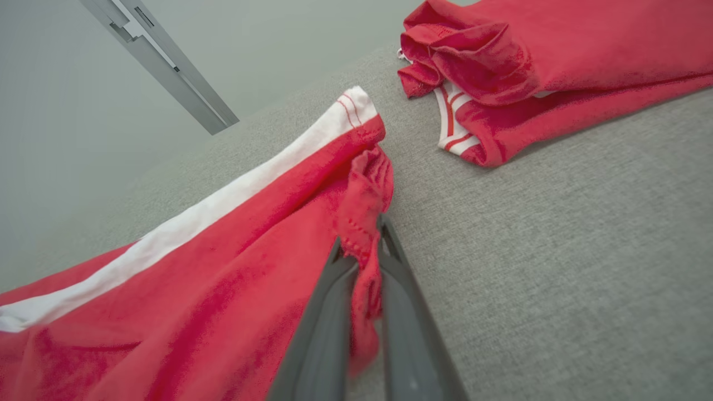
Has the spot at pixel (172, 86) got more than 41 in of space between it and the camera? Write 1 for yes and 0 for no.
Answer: 0
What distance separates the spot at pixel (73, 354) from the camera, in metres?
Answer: 0.138 m.
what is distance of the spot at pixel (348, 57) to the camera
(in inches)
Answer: 22.6 in.
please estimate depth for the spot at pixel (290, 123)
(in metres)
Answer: 0.262 m.
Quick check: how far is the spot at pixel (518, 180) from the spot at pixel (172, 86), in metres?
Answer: 0.648 m.
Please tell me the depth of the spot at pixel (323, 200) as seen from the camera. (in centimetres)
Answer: 14.0 cm.
